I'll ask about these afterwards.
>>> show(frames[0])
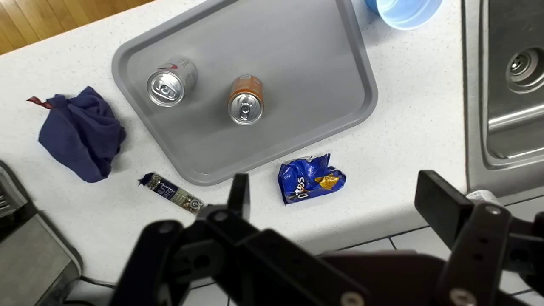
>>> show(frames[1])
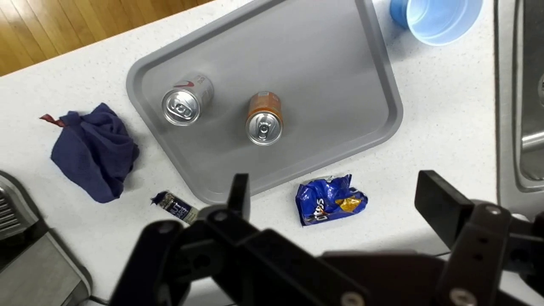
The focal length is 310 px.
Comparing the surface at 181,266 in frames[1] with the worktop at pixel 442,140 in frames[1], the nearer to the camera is the surface at 181,266 in frames[1].
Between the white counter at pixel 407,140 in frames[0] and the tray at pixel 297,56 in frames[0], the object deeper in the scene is the white counter.
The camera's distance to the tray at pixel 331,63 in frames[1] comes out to 20.3 inches.
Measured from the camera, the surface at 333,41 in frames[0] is 21.1 inches away.
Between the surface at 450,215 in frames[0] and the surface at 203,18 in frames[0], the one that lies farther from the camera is the surface at 203,18 in frames[0].
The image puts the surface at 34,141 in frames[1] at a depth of 22.2 inches.
